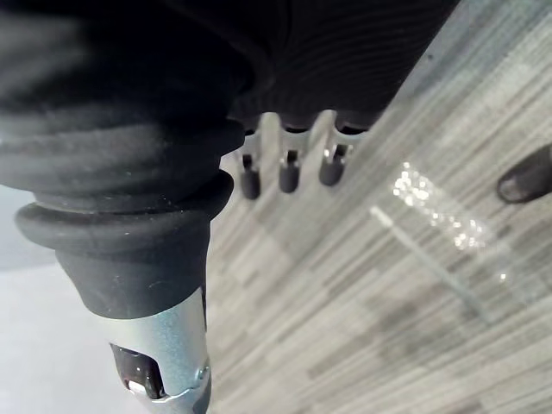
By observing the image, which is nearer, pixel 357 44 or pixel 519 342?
pixel 357 44

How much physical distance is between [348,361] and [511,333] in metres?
0.323

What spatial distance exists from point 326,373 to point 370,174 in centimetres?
50.1

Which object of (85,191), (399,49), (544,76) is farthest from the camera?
(544,76)

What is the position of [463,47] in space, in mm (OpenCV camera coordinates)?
(332, -289, 442)

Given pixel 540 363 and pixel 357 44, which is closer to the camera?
pixel 357 44

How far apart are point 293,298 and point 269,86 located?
0.670m

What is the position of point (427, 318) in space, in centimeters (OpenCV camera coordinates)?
(30.8, 20.1, 51.0)

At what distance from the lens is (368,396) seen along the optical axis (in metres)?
0.595

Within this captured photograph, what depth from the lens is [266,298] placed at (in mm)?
750

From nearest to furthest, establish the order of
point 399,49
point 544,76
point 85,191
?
point 85,191 < point 399,49 < point 544,76

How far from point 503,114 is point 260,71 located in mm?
542

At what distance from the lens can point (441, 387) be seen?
1.657 feet

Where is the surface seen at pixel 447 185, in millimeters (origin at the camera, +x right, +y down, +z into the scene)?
(321, -57, 471)

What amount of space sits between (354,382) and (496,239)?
0.436 m

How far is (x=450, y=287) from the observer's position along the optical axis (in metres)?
0.482

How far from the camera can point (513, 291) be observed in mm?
429

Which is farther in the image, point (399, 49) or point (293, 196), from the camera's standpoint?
point (293, 196)

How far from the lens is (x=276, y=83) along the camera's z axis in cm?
7.8

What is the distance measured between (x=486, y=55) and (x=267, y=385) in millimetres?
930

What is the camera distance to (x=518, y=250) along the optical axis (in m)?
0.422

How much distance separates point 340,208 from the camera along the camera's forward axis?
23.21 inches

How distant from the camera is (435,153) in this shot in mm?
477
